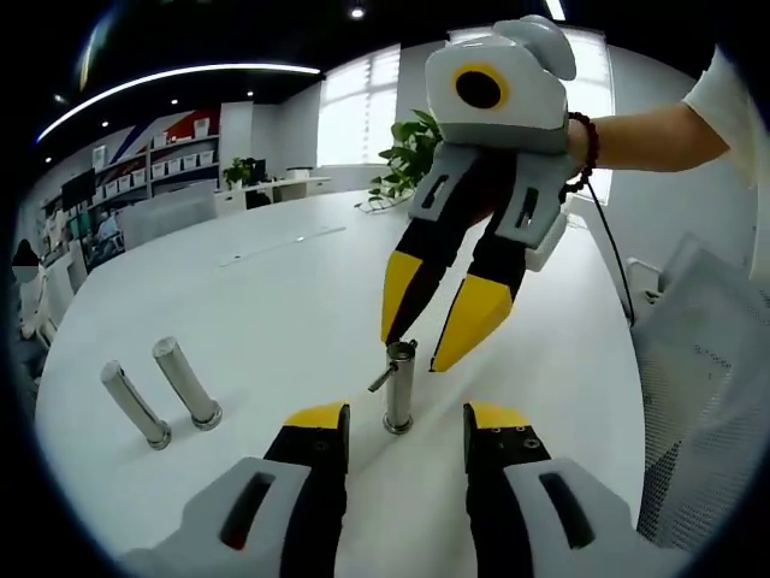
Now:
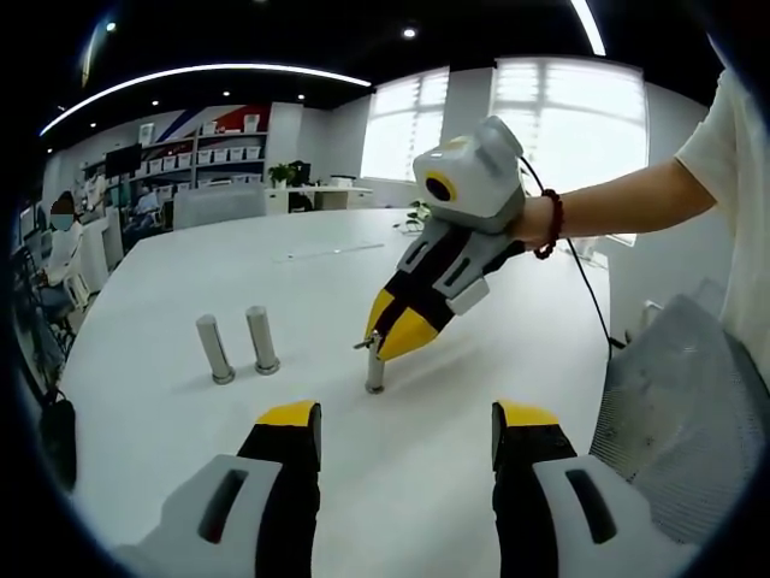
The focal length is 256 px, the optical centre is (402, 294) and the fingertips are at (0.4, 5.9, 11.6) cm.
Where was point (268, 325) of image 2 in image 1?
[188, 363]
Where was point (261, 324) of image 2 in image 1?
[175, 364]
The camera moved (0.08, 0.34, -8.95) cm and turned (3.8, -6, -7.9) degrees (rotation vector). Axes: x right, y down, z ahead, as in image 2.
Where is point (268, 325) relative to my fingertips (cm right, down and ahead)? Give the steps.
Match in image 1: (188, 363)
Lens distortion: too large to triangulate
Depth: about 21.0 cm
Right of the camera: about -12.2 cm
Down from the camera: about 2.8 cm
Offset = (right, down, depth) - fingertips = (-12.2, 2.8, 21.0) - (0.4, 5.9, 11.6) = (-12.6, -3.1, 9.4) cm
Would the fingertips close on that exact spot? no
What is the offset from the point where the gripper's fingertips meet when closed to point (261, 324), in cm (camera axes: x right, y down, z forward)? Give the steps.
Match in image 1: (175, 364)
Lens distortion: too large to triangulate
Depth: about 19.7 cm
Right of the camera: about -12.2 cm
Down from the camera: about 2.6 cm
Offset = (right, down, depth) - fingertips = (-12.2, 2.6, 19.7) - (0.4, 5.9, 11.6) = (-12.6, -3.3, 8.1) cm
Would the fingertips close on that exact spot? no
